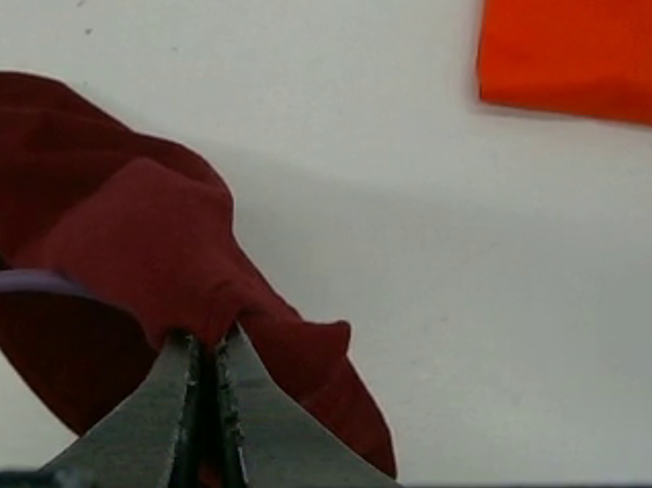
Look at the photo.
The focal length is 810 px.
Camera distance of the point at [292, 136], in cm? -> 58.6 cm
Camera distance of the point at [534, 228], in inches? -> 22.5 in
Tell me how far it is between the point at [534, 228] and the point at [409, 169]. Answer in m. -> 0.093 m
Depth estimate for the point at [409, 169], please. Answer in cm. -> 58.1 cm
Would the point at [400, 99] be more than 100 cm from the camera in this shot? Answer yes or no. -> No
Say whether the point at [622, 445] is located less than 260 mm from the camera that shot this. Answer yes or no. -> No
